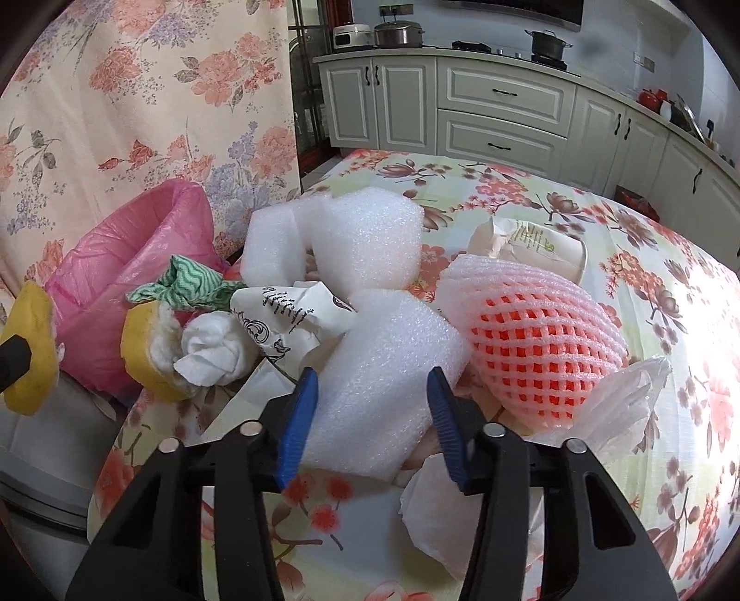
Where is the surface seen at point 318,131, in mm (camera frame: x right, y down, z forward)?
(-406, -1333, 1871)

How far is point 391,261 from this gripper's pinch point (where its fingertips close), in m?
0.083

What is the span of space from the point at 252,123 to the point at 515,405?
0.607m

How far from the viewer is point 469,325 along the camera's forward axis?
140mm

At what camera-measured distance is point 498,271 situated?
147 mm

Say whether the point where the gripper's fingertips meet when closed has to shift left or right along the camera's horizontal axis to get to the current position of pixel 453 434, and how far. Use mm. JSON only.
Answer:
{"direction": "right", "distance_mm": 24}

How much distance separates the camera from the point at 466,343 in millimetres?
134

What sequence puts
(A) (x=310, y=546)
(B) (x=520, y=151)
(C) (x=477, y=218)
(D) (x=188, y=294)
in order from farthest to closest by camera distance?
(B) (x=520, y=151) → (C) (x=477, y=218) → (D) (x=188, y=294) → (A) (x=310, y=546)

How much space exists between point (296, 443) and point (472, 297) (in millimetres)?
109

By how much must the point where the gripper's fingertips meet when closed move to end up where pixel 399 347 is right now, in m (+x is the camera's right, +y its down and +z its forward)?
(0.010, -0.019, -0.011)

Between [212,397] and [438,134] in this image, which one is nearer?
[212,397]

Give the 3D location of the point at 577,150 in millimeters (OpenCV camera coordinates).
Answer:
(1089, -818, 1045)

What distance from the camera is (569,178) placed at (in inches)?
46.66

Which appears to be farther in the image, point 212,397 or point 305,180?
point 305,180

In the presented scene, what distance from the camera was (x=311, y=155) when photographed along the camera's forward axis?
1805mm

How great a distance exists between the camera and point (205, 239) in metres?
0.240

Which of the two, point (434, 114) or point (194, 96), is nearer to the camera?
point (194, 96)

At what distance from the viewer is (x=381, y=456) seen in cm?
11.5

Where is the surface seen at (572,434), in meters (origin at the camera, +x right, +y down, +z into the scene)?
(0.090, 0.058, 0.095)

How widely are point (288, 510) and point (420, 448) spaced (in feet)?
0.274

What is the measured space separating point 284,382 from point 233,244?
462mm

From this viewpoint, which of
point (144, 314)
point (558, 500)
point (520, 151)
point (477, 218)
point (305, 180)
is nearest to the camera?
point (558, 500)

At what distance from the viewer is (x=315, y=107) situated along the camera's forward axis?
1769mm

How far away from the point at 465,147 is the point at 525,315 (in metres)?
1.636

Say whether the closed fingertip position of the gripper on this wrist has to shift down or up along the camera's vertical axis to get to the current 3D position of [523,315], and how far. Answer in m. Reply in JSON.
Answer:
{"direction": "up", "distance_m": 0.032}

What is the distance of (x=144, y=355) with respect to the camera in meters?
0.125

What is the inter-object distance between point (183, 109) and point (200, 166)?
0.373 ft
